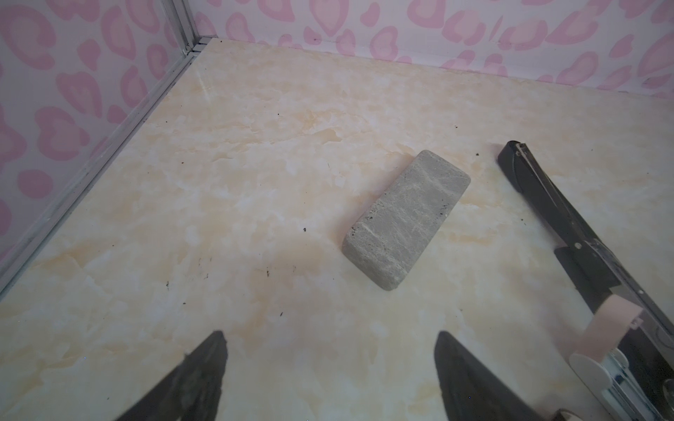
Which direction, right or left, would a robot push the grey speckled block at (406, 219) to get it to the black stapler at (547, 204)? Answer: right
To place the grey speckled block at (406, 219) at the small pink-and-white stapler at (598, 365), which direction across the image would it travel, left or right? Answer: right
In the camera image, is the small pink-and-white stapler at (598, 365) up or down from the grey speckled block at (406, 219)? Answer: down
To land on the small pink-and-white stapler at (598, 365), should the black stapler at (547, 204) move up or down on screen? Answer: down
With the camera as the reference point, is the black stapler at (547, 204) farther or closer than the small pink-and-white stapler at (598, 365)? Answer: farther
